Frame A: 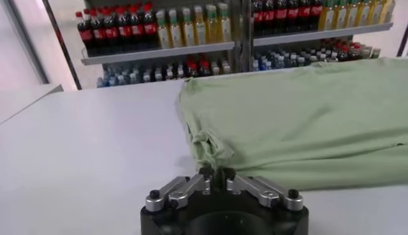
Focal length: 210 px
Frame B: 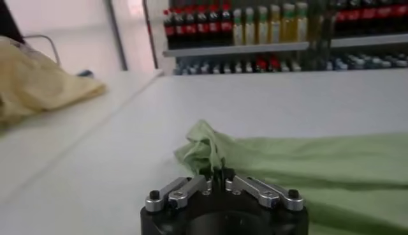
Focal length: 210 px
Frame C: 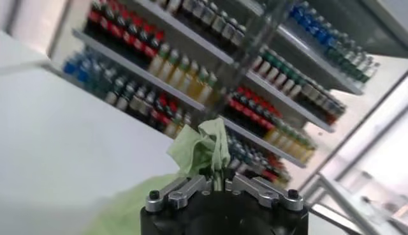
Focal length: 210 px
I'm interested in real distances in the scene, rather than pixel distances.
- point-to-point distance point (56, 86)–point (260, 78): 121.3 cm
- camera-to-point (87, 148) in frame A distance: 28.2 cm
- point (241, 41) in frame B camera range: 127.0 cm
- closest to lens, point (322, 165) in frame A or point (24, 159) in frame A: point (322, 165) in frame A
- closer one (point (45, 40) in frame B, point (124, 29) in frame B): point (45, 40) in frame B
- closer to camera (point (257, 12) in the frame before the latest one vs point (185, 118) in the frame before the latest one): point (185, 118) in the frame before the latest one
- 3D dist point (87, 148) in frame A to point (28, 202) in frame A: 8.8 cm
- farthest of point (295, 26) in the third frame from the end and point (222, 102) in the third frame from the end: point (295, 26) in the third frame from the end
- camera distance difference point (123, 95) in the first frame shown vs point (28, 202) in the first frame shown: 23.1 cm
